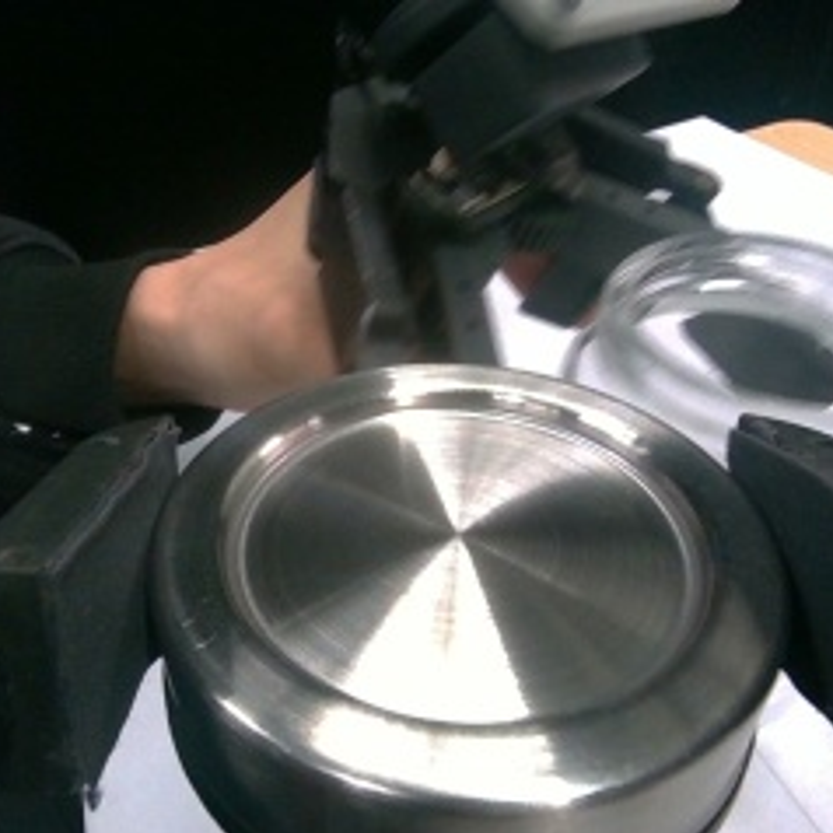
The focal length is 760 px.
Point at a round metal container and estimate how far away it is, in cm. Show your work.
Pixel: (470, 607)
Endpoints: (155, 603), (782, 603)
Apparent size = 782 − 155 = 627 px
True size ≈ 6.3 cm
Distance = focal length × true size ÷ apparent size = 760 × 6.3 ÷ 627 = 7.6 cm
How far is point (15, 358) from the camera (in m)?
0.238
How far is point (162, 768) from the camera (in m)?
0.249
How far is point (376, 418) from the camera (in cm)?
9.7
